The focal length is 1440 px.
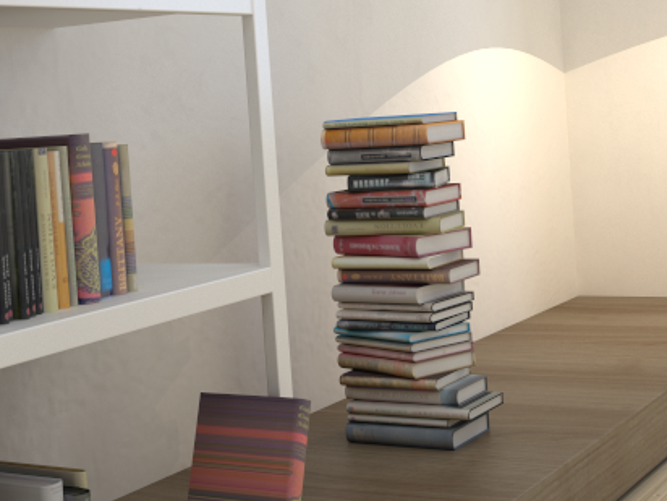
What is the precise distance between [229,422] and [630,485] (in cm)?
120

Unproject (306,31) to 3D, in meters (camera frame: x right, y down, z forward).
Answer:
(-0.06, -0.53, 3.47)

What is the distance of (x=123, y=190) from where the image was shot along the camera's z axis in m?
2.16

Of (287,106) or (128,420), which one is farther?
(287,106)

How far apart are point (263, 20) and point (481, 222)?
6.95 feet

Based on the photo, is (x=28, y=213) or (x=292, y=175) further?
(x=292, y=175)

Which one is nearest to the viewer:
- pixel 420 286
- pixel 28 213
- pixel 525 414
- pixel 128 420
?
pixel 28 213

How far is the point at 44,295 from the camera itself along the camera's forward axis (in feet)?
6.54

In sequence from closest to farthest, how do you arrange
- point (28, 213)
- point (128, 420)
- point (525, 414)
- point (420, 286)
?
point (28, 213) → point (128, 420) → point (420, 286) → point (525, 414)

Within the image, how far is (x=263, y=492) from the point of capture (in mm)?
2363

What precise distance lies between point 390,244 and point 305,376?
1.74ft

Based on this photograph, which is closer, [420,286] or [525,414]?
[420,286]

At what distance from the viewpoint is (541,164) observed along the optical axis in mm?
4877

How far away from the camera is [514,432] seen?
10.4ft

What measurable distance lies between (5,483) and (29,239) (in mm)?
356

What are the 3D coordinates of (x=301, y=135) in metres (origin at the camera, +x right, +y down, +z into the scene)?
(-0.08, -0.28, 3.44)

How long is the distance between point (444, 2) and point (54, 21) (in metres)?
1.96

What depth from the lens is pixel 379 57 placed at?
3.82 m

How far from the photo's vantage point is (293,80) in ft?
11.2

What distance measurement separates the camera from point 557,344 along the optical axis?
4226 millimetres

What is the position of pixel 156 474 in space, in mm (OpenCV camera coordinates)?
(-357, 448, 2903)

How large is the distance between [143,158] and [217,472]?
0.74 meters

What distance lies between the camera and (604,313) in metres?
4.74
